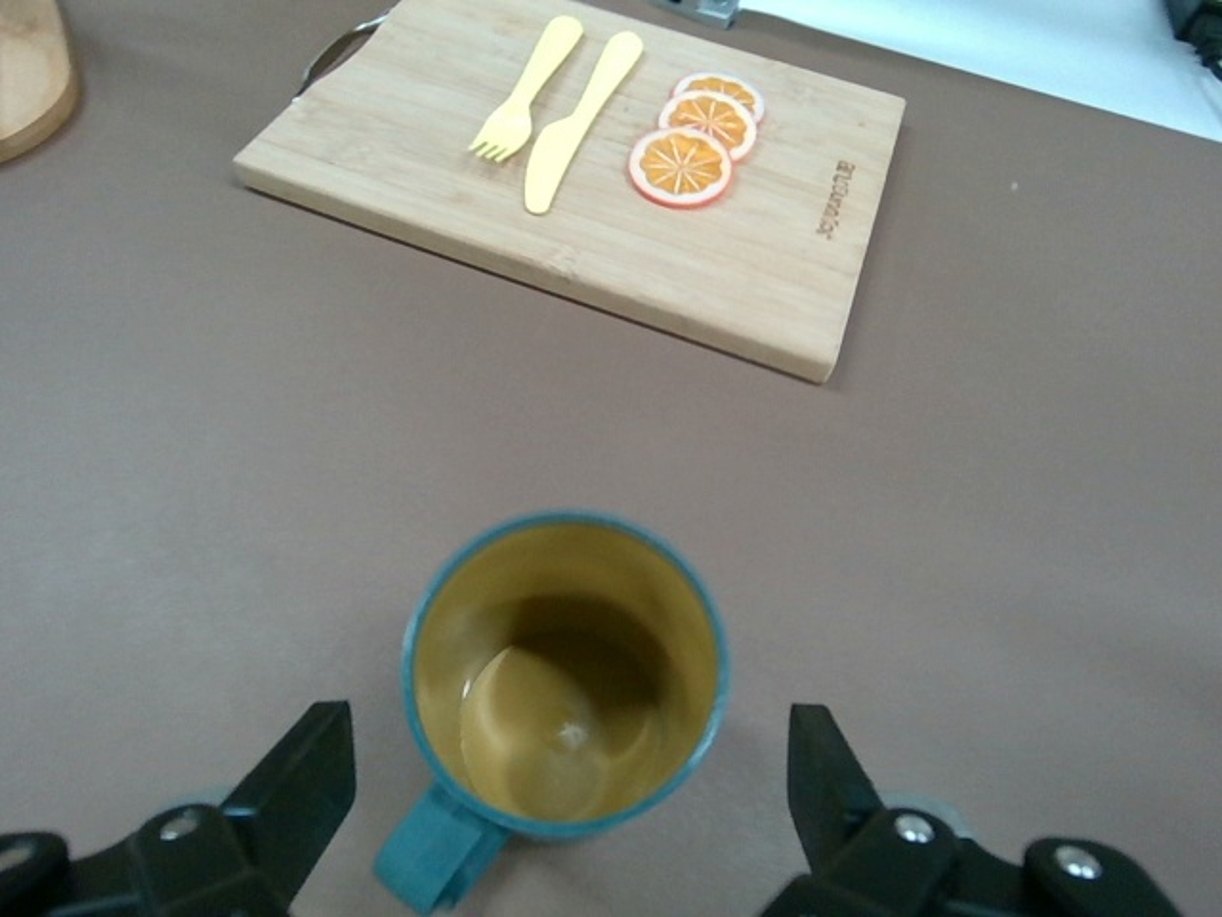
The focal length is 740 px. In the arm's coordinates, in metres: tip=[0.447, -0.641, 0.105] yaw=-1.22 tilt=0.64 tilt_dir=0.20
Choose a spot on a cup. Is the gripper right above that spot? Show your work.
Cup: at (566, 667)
Going straight down, the gripper lands at: (558, 804)
Error right in the image ≈ 0.001 m
Error up in the image ≈ 0.046 m
Image right, in the arm's axes = (cos(yaw), sin(yaw)) = (cos(-1.22), sin(-1.22)) = (0.344, -0.939)
Image up, in the arm's axes = (-sin(yaw), cos(yaw)) = (0.939, 0.344)
Move = error right * image right + error up * image up = 0.001 * (0.344, -0.939) + 0.046 * (0.939, 0.344) = (0.044, 0.015) m
New position = tip + move = (0.447, -0.641) + (0.044, 0.015) = (0.491, -0.626) m
Distance to move = sqrt(0.044^2 + 0.015^2) = 0.046 m
Lined up (within 0.02 m)? 0.046 >= 0.02, so no
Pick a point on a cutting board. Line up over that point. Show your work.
Cutting board: at (749, 276)
Going straight down, the gripper lands at: (558, 804)
Error right in the image ≈ 0.090 m
Error up in the image ≈ 0.243 m
Image right, in the arm's axes = (cos(yaw), sin(yaw)) = (cos(-1.22), sin(-1.22)) = (0.344, -0.939)
Image up, in the arm's axes = (-sin(yaw), cos(yaw)) = (0.939, 0.344)
Move = error right * image right + error up * image up = 0.090 * (0.344, -0.939) + 0.243 * (0.939, 0.344) = (0.259, -0.001) m
New position = tip + move = (0.447, -0.641) + (0.259, -0.001) = (0.706, -0.642) m
Distance to move = sqrt(0.259^2 + (-0.001)^2) = 0.259 m
Lined up to begin with (within 0.02 m)? 0.259 >= 0.02, so no
